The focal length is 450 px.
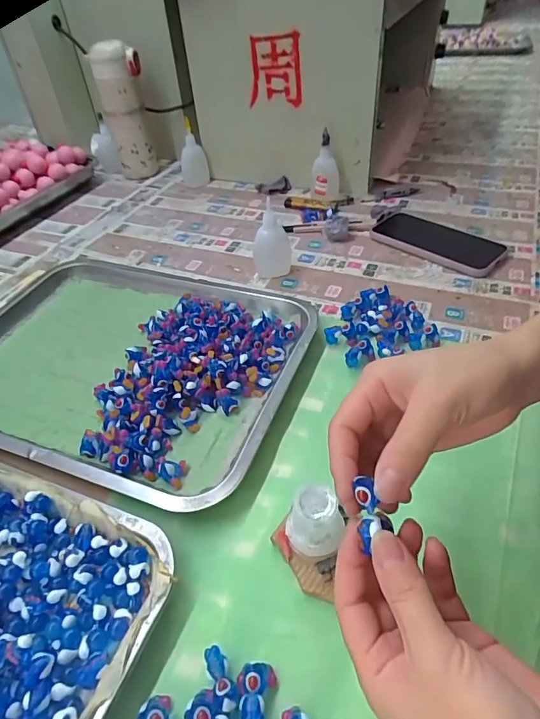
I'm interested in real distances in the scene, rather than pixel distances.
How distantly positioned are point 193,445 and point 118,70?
683mm

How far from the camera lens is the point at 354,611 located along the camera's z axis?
0.683 ft

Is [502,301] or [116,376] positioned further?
[502,301]

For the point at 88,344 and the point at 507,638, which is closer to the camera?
the point at 507,638

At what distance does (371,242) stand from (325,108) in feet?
0.912

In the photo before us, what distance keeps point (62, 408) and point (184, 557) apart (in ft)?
0.649

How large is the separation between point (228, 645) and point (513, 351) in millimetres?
235

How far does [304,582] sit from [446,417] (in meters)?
0.148

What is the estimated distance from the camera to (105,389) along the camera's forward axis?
1.371 ft

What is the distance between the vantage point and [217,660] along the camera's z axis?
0.251 metres

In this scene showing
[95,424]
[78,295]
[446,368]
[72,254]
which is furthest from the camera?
[72,254]

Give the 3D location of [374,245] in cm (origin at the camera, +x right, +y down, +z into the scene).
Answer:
(14.0, -15.3, 60.0)

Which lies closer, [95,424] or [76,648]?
[76,648]

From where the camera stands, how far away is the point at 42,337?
50.7 cm

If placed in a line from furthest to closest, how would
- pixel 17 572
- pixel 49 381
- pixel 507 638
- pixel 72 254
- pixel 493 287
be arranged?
pixel 72 254
pixel 493 287
pixel 49 381
pixel 17 572
pixel 507 638

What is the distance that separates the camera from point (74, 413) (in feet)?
1.365

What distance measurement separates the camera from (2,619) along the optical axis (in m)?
0.281

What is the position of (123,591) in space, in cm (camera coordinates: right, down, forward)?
(-9.3, 14.7, 28.5)

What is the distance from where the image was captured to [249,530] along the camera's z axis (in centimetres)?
31.9

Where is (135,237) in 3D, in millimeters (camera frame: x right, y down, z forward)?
(-201, -182, 672)

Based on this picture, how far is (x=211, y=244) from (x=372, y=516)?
504mm

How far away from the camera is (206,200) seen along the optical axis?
0.753 m

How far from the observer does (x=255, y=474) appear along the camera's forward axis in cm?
35.4
